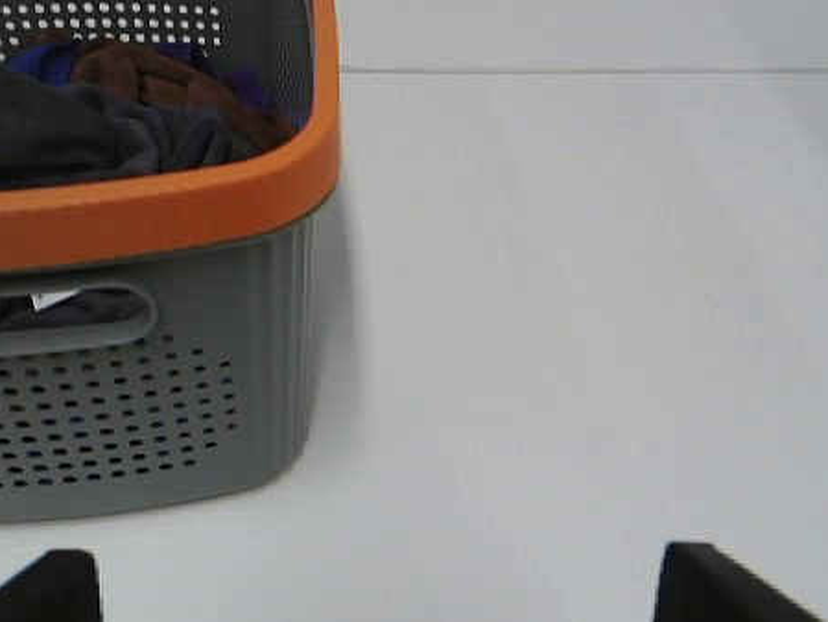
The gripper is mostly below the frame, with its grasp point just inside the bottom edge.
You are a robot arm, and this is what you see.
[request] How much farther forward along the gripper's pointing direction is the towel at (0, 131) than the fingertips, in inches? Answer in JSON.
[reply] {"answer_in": 12.7}
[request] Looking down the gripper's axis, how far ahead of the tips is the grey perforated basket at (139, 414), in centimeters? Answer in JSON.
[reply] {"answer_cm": 24.5}
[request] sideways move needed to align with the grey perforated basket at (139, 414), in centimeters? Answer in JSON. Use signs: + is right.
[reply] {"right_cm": -9.5}
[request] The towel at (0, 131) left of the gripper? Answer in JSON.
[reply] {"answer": true}
